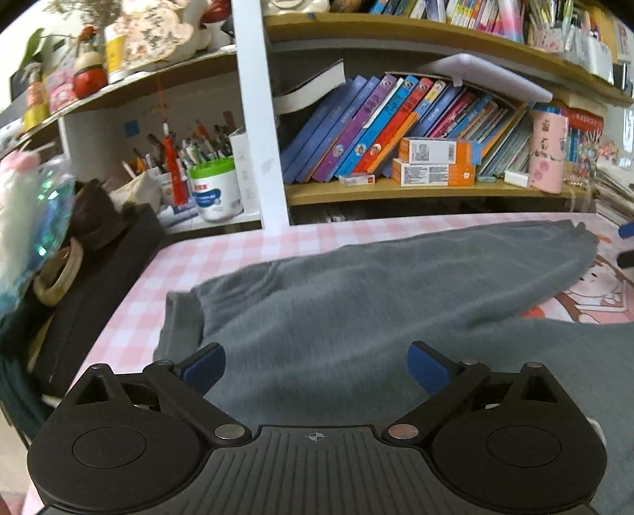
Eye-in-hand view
> So how far away from us is the surface at (249, 193) in this picture?
around 49.6 cm
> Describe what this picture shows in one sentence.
A black robot gripper with blue-tipped fingers faces a pair of grey trousers laid on a pink checked tablecloth, with shelves of books and stationery behind.
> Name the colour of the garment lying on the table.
Grey
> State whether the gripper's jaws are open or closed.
Open
> For this image, determine the depth of the pink checked cloth seen at (222, 246).
around 41.2 cm
> What depth does the camera see the surface at (261, 303) at?
around 24.5 cm
